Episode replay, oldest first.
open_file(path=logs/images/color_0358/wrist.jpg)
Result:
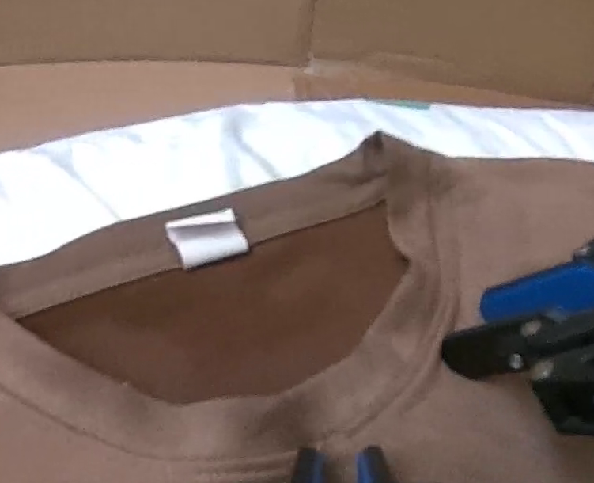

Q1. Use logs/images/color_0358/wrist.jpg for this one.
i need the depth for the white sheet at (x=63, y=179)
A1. Maybe 23 centimetres.

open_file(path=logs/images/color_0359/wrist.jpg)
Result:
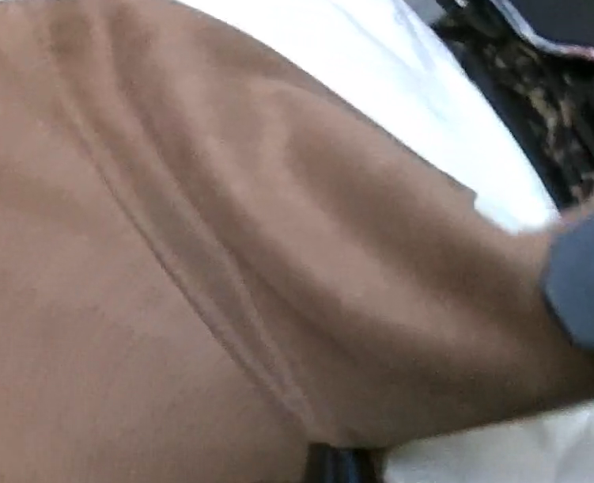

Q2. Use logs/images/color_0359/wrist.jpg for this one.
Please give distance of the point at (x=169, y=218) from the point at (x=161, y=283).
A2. I get 2 centimetres.

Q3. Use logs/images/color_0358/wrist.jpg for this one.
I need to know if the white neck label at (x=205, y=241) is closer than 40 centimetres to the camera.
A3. Yes

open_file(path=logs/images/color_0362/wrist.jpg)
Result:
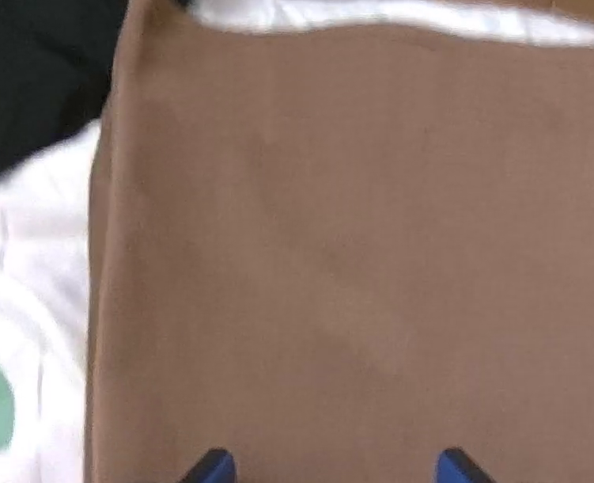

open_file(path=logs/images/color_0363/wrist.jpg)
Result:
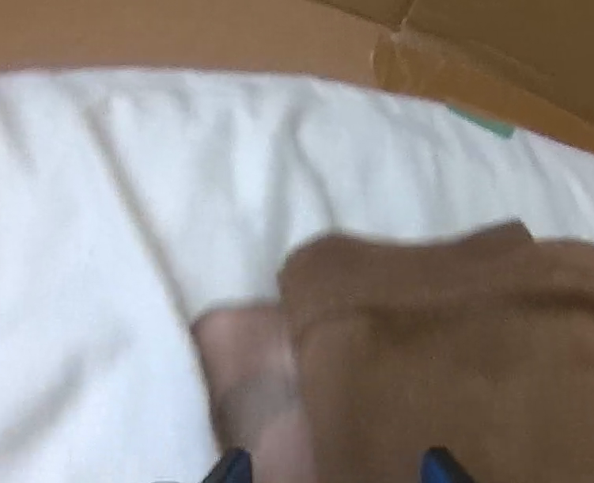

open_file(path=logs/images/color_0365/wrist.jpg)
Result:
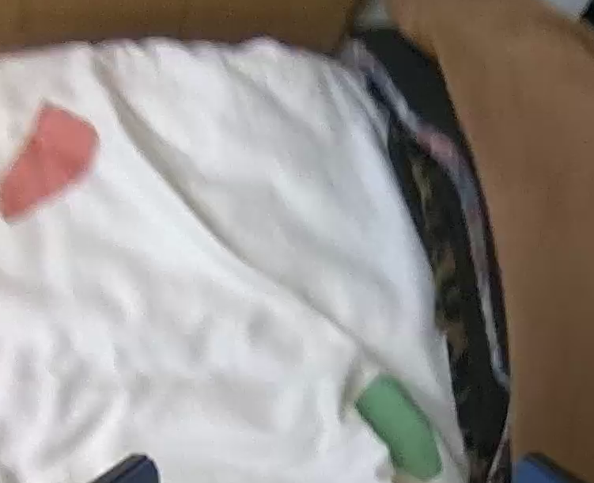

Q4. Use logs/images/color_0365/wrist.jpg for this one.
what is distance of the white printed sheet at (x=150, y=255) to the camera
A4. Looks like 28 centimetres.

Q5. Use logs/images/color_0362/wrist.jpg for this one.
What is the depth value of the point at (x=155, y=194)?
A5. 23 centimetres from the camera.

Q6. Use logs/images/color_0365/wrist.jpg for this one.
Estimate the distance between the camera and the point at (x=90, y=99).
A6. Maybe 32 centimetres.

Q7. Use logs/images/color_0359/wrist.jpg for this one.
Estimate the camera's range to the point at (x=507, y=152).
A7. Looks like 27 centimetres.

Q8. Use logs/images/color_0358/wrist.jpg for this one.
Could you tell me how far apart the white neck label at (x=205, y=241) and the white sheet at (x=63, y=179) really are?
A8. That's roughly 7 centimetres.

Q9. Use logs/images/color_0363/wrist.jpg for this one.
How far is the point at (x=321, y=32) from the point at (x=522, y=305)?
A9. Somewhere around 17 centimetres.

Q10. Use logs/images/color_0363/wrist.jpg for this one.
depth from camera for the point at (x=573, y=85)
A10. About 32 centimetres from the camera.

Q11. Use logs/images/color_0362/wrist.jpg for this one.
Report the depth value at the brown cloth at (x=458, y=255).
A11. The depth is 23 centimetres.

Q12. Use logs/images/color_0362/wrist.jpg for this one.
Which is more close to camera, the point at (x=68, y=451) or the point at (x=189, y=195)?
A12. It's the point at (x=68, y=451).

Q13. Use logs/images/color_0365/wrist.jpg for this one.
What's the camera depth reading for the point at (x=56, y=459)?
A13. About 21 centimetres from the camera.

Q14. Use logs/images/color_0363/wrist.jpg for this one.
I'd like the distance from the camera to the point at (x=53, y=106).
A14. The depth is 22 centimetres.

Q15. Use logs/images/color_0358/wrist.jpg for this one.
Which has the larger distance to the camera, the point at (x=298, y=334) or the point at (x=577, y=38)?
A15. It's the point at (x=577, y=38).

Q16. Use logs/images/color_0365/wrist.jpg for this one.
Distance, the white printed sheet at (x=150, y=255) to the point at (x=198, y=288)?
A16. That's roughly 3 centimetres.

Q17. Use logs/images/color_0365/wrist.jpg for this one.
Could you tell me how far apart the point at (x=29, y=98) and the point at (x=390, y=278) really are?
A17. They're about 23 centimetres apart.

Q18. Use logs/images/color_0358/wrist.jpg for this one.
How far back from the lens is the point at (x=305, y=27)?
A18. I'd estimate 35 centimetres.

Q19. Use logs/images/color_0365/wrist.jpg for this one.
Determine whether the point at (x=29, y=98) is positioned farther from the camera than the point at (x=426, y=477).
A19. Yes

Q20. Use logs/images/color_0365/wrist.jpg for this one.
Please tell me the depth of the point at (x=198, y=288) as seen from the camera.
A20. 27 centimetres or so.

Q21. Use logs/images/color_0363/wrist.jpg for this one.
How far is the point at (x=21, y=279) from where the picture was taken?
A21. About 18 centimetres.

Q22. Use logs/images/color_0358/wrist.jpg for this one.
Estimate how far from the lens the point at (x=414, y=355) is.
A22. Roughly 18 centimetres from the viewpoint.

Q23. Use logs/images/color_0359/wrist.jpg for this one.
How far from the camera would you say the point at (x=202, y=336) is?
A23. The camera is 16 centimetres from the point at (x=202, y=336).

